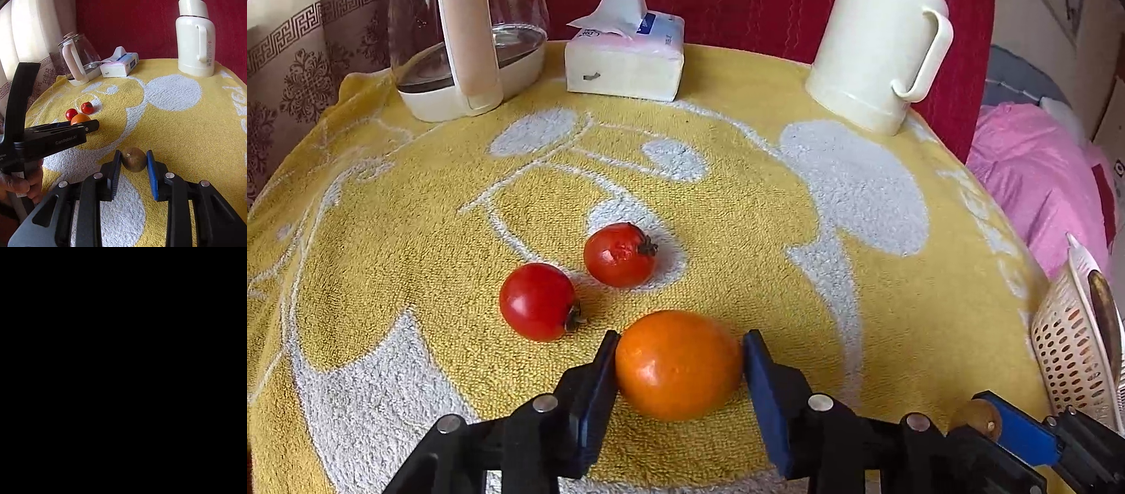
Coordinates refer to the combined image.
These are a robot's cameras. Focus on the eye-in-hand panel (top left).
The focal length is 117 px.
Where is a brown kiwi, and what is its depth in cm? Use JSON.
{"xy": [134, 159], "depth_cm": 10.9}
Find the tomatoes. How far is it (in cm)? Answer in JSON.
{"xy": [87, 107], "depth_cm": 22.8}
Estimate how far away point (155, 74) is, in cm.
31.6
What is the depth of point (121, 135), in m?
0.183
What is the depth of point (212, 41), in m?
0.199
